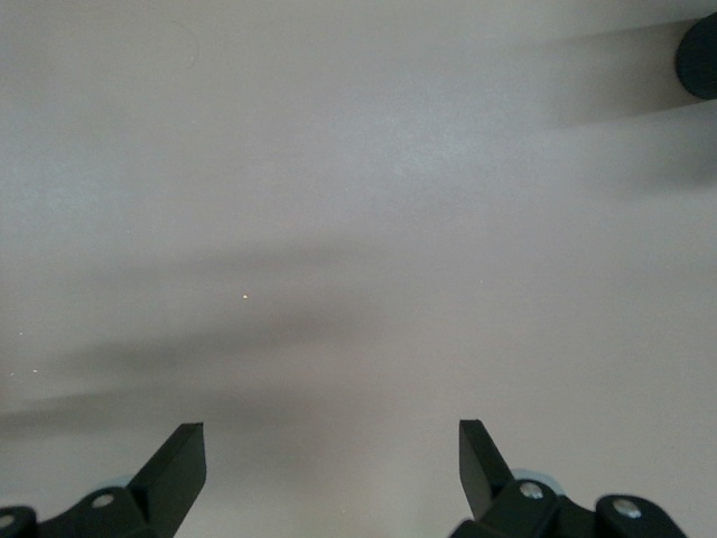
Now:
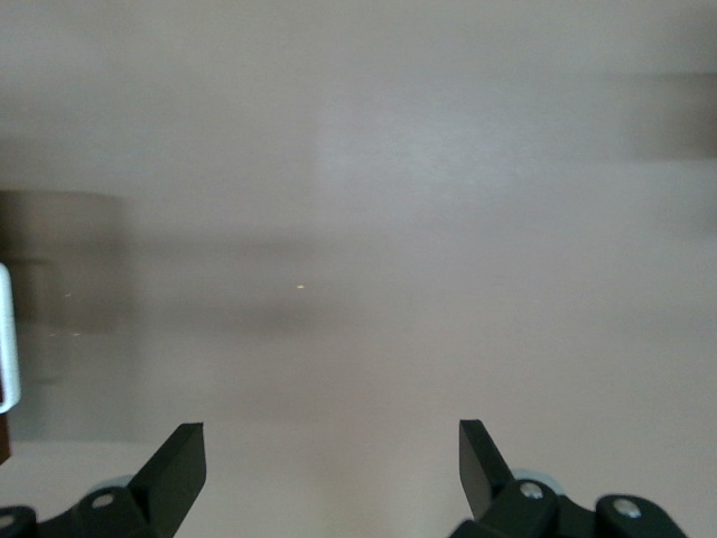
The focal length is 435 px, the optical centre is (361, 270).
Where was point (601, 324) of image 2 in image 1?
[550, 295]
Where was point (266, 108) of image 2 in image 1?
[185, 125]
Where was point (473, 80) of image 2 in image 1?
[384, 70]
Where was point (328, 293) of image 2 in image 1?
[274, 298]
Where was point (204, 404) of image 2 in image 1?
[170, 423]
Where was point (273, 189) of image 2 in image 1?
[205, 204]
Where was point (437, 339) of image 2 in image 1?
[388, 330]
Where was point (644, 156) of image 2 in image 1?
[567, 122]
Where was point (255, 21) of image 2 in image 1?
[163, 42]
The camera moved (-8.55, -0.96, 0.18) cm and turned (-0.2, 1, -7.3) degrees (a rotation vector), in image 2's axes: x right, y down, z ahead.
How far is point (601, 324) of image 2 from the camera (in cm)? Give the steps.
Match in image 1: (550, 295)
Lens distortion: small
With the camera's turn undone = (550, 295) rotated by (0.2, -1, 7.3) degrees = (536, 316)
Disparity in x = 536 - 601 = -65 px
Pixels from centre = 536 - 361 = 175 px
Depth = (focal length * move right - pixels from centre * move ahead) / disparity = (435 * (-8.55) - 175 * 0.18) / (-65) = (-3719.25 - 31.5) / (-65) = -3750.75 / (-65) = 57.7 cm
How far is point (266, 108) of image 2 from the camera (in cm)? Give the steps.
Match in image 1: (185, 125)
Lens distortion: small
With the camera's turn undone = (185, 125) rotated by (0.2, -1, 7.3) degrees = (196, 100)
Disparity in x = 196 - 266 = -70 px
Pixels from centre = 196 - 361 = -165 px
Depth = (focal length * move right - pixels from centre * move ahead) / disparity = (435 * (-8.55) - (-165) * 0.18) / (-70) = (-3719.25 - (-29.7)) / (-70) = -3689.55 / (-70) = 52.7 cm
